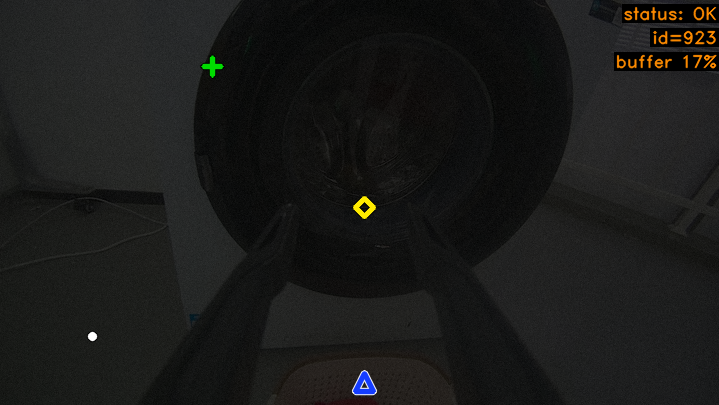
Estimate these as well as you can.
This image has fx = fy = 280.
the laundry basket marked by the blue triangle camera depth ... 49 centimetres
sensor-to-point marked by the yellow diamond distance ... 49 centimetres
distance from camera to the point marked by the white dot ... 55 centimetres
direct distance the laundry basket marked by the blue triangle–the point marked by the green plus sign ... 55 centimetres
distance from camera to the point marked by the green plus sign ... 29 centimetres
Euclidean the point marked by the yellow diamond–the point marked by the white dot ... 65 centimetres
